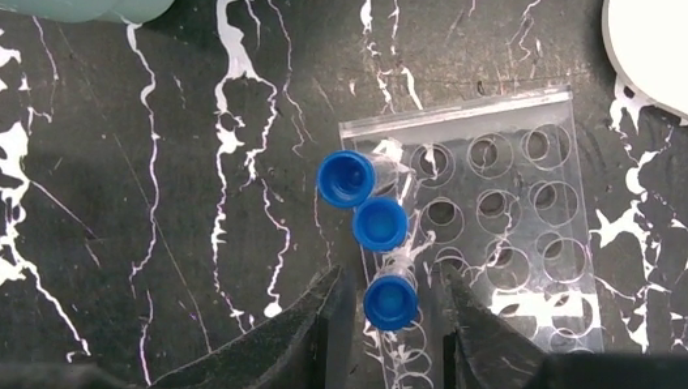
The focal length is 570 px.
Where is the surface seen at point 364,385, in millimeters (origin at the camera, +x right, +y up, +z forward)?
(9, -77, 227)

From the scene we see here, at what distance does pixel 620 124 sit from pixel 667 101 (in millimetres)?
19

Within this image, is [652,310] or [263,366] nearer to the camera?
[263,366]

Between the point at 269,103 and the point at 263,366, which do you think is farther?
the point at 269,103

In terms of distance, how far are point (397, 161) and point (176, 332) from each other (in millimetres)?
114

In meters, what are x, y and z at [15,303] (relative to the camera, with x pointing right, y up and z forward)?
(-0.133, -0.045, 0.248)

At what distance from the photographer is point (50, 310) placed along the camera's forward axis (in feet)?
0.807

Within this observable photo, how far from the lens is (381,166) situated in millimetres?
214

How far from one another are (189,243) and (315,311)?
138 mm

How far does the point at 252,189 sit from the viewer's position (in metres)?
0.227

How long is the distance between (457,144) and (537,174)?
0.106ft

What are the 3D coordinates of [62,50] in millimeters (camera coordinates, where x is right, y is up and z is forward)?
(-107, 55, 235)

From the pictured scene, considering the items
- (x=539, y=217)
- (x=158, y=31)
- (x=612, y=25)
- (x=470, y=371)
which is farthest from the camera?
(x=158, y=31)

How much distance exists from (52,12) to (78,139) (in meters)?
0.074

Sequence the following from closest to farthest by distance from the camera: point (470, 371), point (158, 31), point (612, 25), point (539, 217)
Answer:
point (470, 371)
point (612, 25)
point (539, 217)
point (158, 31)

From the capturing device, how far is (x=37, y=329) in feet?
0.812

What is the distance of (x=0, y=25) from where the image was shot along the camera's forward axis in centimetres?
23.8

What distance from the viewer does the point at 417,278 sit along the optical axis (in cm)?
21.8

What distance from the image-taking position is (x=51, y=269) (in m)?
0.244

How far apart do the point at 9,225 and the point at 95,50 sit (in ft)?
0.260

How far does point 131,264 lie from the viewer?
0.238 m

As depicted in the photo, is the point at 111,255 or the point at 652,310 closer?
the point at 652,310

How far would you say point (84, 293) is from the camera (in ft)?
0.796
